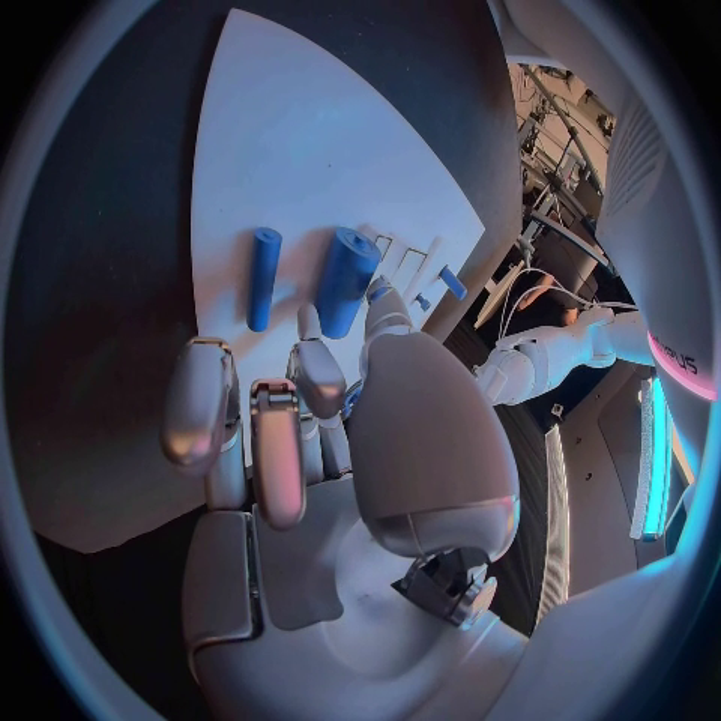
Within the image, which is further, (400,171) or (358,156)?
(400,171)

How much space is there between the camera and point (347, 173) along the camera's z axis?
10.0 cm

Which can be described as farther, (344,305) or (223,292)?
(344,305)

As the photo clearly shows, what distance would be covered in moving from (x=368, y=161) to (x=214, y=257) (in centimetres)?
9.9

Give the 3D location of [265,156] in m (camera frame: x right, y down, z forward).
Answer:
(-0.041, -0.074, 0.069)

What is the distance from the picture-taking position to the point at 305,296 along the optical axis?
147mm

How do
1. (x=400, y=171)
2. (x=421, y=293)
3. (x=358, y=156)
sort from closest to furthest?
(x=358, y=156) < (x=400, y=171) < (x=421, y=293)

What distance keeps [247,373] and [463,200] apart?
0.889 ft

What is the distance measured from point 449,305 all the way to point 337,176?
1.439 feet

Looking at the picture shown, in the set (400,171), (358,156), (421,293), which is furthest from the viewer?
(421,293)

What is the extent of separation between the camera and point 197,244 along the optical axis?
7.4 cm

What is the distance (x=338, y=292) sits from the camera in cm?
12.7

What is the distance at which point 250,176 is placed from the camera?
0.232 feet

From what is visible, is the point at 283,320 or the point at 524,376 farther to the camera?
the point at 524,376

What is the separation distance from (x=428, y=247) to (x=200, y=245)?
0.706 ft

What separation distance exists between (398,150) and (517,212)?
484 millimetres

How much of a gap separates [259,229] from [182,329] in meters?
0.069

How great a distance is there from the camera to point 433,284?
282 millimetres

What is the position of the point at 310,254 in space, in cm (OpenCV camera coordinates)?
(-2.9, -5.5, 12.4)

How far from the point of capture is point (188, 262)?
7.8 cm

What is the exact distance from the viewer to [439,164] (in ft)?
0.435

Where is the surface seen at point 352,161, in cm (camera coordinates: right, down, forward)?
(-0.2, -9.1, 9.6)

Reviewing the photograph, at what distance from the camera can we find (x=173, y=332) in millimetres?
93
